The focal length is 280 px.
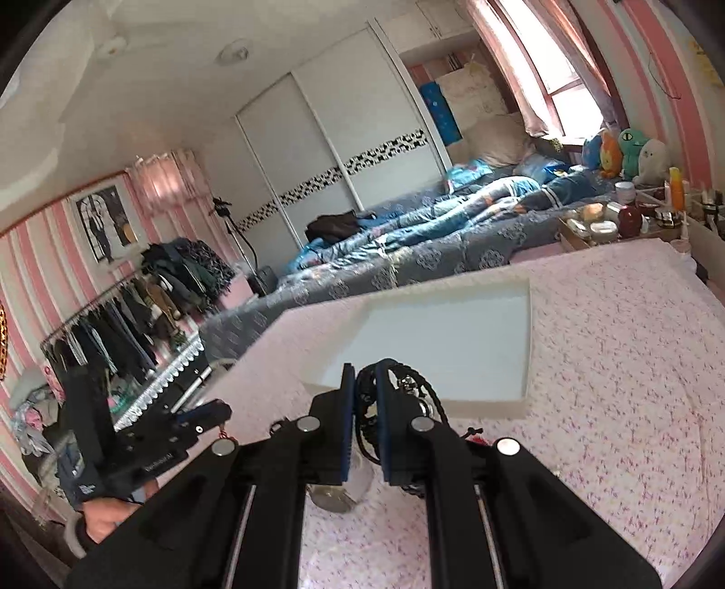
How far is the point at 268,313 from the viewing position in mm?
1189

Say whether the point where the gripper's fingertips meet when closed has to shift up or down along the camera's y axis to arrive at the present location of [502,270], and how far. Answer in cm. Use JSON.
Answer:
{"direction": "up", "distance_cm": 9.4}

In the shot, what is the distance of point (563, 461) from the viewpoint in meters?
0.178

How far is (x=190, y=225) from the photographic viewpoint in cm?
305.0

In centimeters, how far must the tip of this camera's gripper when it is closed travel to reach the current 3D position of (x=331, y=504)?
19.9

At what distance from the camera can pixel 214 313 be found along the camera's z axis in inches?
111.42

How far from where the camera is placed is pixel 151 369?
205.1 centimetres

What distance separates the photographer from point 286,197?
10.250 feet

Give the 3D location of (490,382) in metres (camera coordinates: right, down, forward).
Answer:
(0.157, 0.104, 0.309)

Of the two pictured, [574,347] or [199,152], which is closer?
[574,347]

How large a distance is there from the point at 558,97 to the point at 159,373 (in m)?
4.231

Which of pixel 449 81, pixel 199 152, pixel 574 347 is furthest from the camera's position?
pixel 199 152

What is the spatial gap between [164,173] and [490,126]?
12.460ft

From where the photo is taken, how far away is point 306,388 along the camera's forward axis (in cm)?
45.3

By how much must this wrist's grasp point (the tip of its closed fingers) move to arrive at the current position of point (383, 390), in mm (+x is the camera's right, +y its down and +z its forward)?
(6, -3, -31)

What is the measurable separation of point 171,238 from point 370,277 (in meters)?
3.091

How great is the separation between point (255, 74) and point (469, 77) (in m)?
2.174

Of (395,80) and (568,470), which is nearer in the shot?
(568,470)

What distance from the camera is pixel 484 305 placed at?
1.472 ft

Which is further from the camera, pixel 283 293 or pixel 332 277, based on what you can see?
pixel 283 293

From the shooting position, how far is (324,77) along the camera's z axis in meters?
2.232

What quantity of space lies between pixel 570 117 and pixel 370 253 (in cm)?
188.9

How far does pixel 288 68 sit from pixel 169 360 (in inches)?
132.18

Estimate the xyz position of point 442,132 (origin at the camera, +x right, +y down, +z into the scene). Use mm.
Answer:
(801, -1672, 2377)

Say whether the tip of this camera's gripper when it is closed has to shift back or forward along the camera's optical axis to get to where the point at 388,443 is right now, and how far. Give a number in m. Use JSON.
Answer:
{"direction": "back", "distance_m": 0.055}

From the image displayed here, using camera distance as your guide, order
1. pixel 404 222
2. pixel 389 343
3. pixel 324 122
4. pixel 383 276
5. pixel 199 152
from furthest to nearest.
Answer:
pixel 199 152 > pixel 324 122 > pixel 404 222 > pixel 383 276 > pixel 389 343

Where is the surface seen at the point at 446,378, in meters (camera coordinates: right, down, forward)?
(0.110, 0.107, 0.348)
